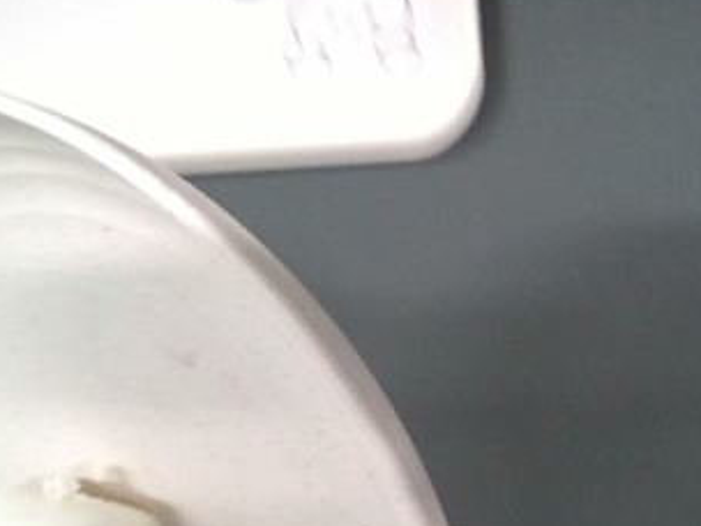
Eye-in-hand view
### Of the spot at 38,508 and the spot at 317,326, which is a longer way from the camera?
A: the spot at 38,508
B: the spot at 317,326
A

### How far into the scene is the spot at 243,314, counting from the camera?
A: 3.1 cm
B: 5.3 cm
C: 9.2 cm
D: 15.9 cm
D

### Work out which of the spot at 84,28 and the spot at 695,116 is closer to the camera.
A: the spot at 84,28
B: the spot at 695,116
B

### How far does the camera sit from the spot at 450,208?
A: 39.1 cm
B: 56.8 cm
A

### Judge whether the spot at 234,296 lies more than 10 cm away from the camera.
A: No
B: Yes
B

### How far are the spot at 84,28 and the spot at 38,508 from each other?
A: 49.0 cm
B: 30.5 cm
B

